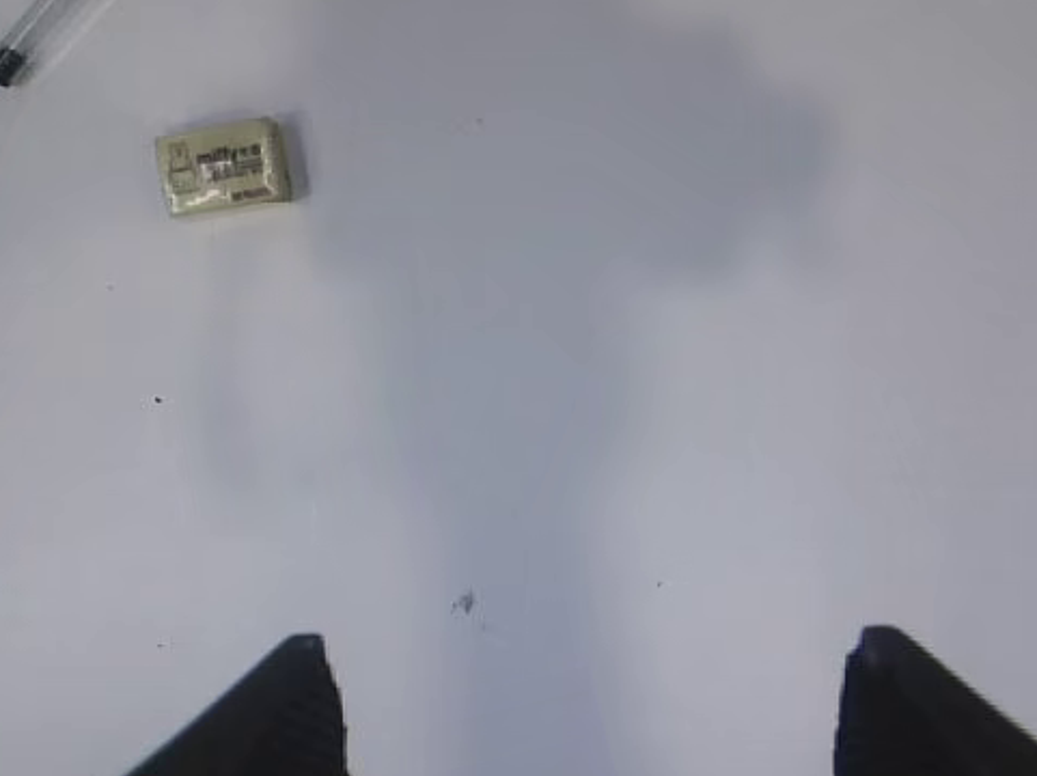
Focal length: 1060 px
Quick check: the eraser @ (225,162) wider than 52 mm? No
